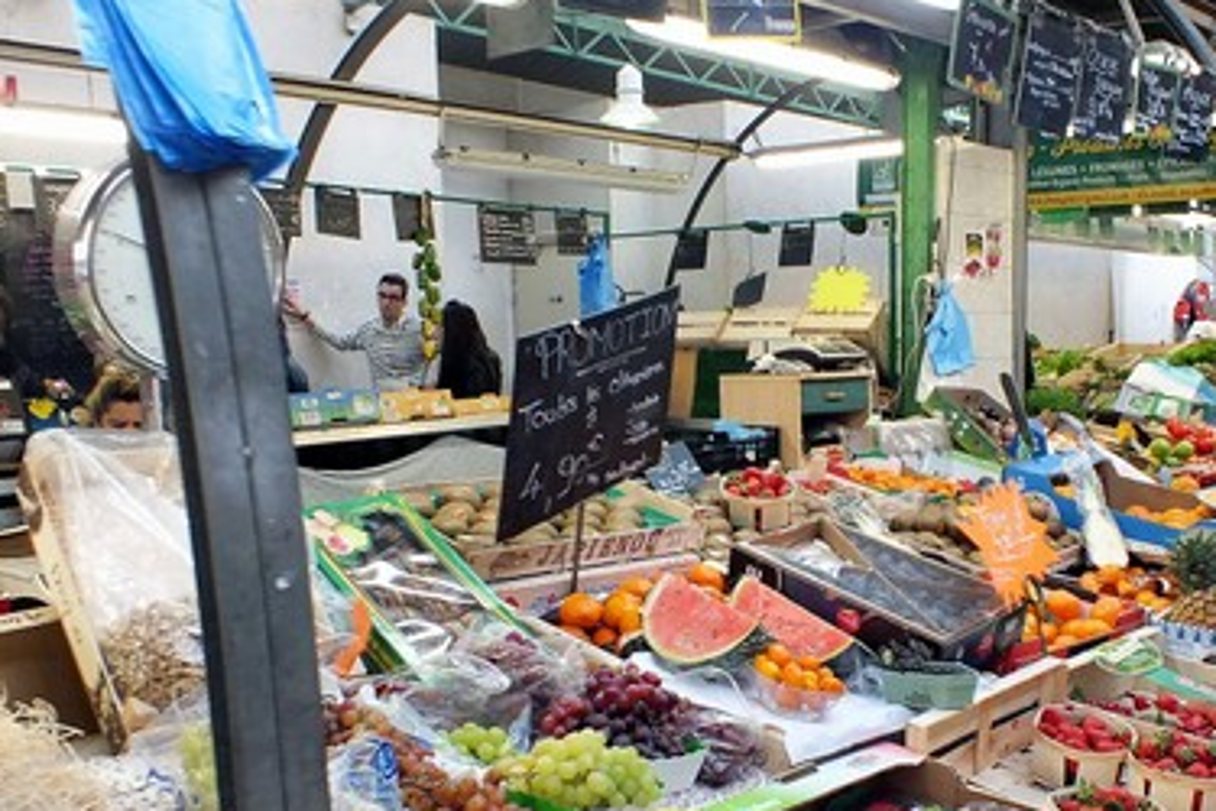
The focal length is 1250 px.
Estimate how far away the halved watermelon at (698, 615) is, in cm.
312.3
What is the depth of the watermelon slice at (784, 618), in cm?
325.6
